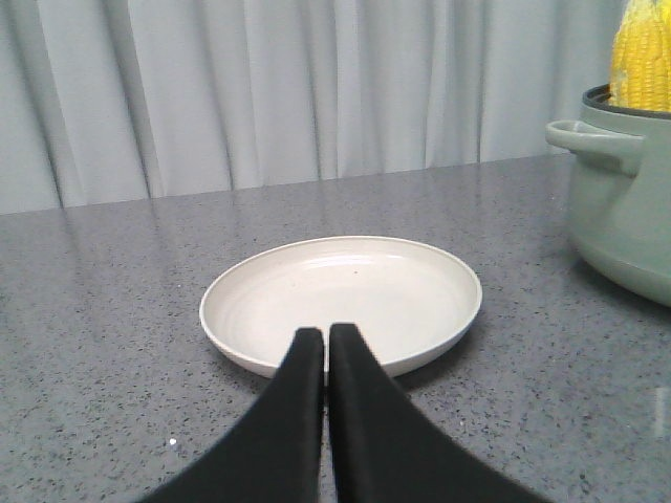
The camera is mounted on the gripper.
Tell me the distance from the viewpoint to the spot at pixel (522, 86).
=> I'd say 74.7cm.
Tell me the distance from the viewpoint to the spot at pixel (83, 474).
=> I'd say 27.1cm.
Tell me the distance from the viewpoint to the spot at pixel (483, 361).
=> I'd say 32.7cm.
Tell me the distance from the viewpoint to the spot at pixel (479, 347).
=> I'd say 34.1cm.
Tell me the distance from the viewpoint to the spot at pixel (381, 264).
=> I'd say 44.5cm.
Tell me the distance from the viewpoint to the spot at pixel (555, 165).
=> I'd say 73.3cm.
What's the distance to the spot at pixel (617, 462) from the camera position?
=> Around 24.7cm.
Can you estimate how far the spot at pixel (483, 361) is from the spot at pixel (522, 86)?
=> Close to 54.2cm.
